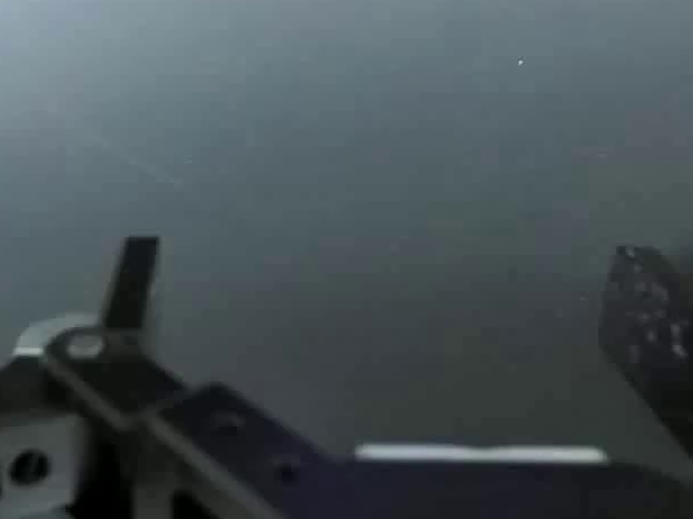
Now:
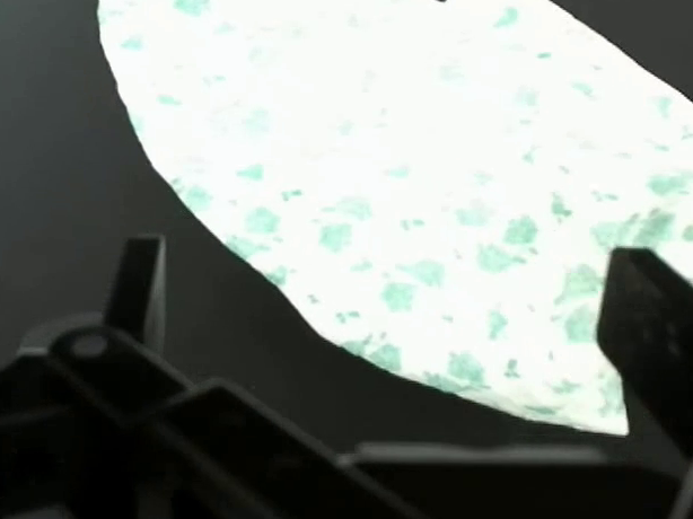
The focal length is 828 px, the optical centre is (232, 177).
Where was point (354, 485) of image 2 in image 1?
on the gripper
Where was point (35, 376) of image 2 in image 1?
on the gripper
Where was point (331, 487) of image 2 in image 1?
on the gripper
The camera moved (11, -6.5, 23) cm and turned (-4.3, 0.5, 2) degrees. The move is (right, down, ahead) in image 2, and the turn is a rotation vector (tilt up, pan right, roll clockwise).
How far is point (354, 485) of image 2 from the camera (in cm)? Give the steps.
In image 1: it moves with the camera, so can't triangulate
Depth by eye ≈ 8.0 cm
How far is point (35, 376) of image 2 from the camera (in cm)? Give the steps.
In image 1: it moves with the camera, so can't triangulate
Depth by eye ≈ 11.6 cm
